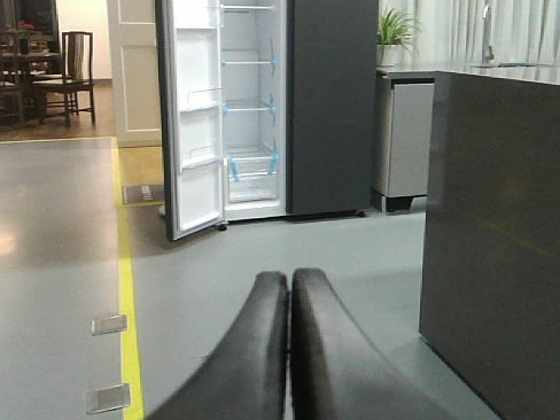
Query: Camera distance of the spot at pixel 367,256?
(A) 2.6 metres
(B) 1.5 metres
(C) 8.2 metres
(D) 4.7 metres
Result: (A) 2.6 metres
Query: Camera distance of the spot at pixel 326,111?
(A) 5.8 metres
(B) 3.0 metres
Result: (B) 3.0 metres
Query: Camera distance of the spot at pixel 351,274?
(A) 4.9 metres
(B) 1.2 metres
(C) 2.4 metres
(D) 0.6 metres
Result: (C) 2.4 metres
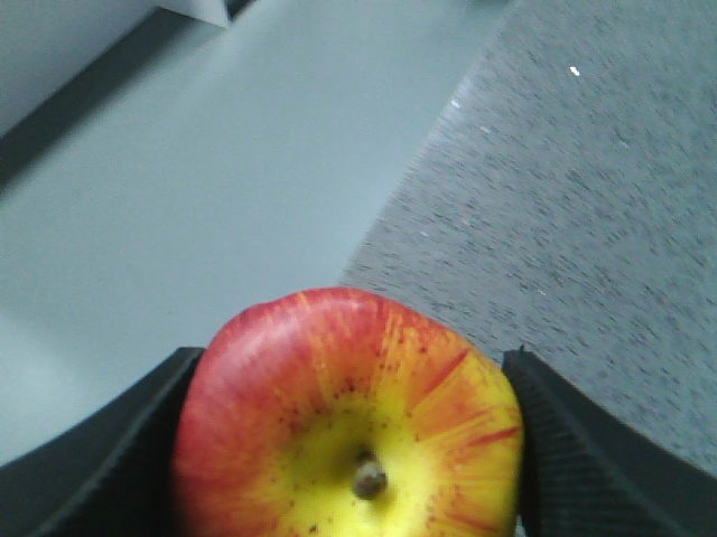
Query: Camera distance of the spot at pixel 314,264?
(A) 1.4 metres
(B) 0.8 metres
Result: (A) 1.4 metres
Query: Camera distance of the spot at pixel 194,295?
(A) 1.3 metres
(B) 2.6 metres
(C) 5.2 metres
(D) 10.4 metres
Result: (A) 1.3 metres
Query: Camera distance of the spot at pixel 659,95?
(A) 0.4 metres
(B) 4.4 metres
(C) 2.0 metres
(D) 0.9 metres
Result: (A) 0.4 metres
